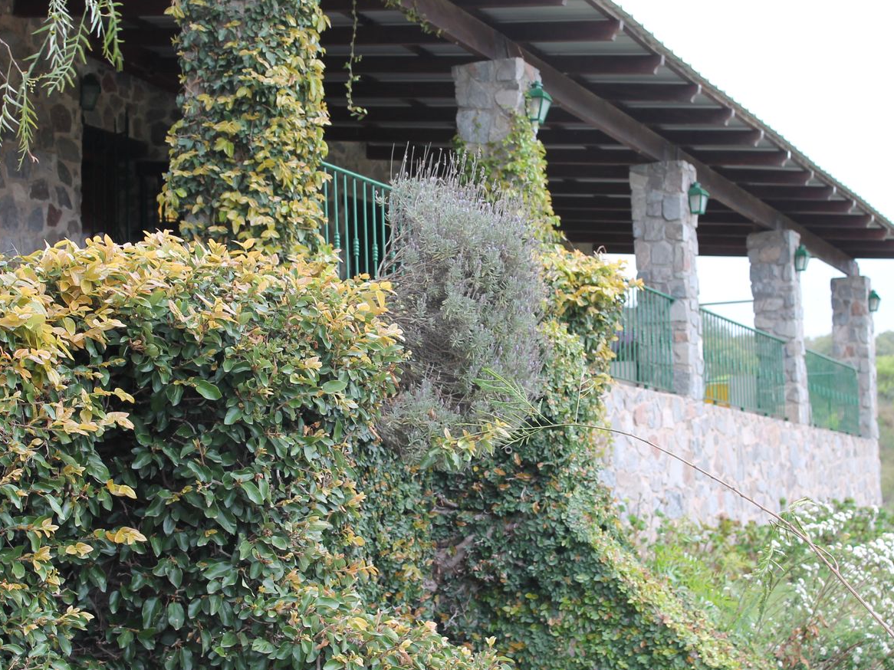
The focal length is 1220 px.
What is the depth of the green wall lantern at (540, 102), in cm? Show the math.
Endpoints: (539, 80), (536, 129)
Actual size ≈ 34.5 cm
Size in pixels = √((539 - 536)² + (129 - 80)²) = 49 px
Distance from the camera = focal length × actual size / size in pixels = 1220 × 34.5 / 49 = 859.0 cm
